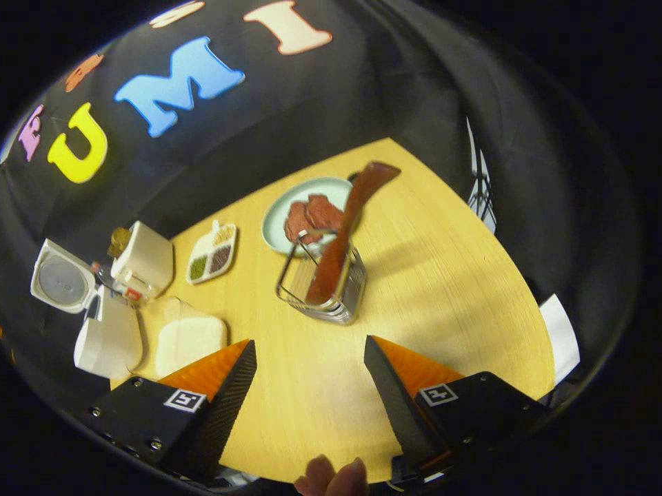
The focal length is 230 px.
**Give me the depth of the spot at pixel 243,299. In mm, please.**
383 mm

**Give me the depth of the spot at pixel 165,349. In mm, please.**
332 mm

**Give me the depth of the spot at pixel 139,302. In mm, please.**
485 mm

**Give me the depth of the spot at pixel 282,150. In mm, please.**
606 mm

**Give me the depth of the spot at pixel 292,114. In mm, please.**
520 mm

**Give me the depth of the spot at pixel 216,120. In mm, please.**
471 mm

